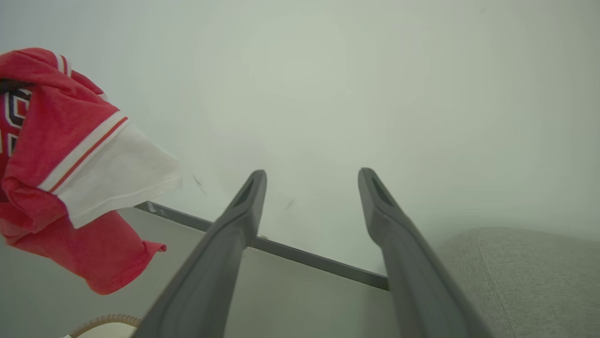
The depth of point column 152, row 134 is 18 inches.
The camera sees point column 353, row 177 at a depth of 15 inches.
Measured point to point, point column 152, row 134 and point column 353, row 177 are 16 inches apart.
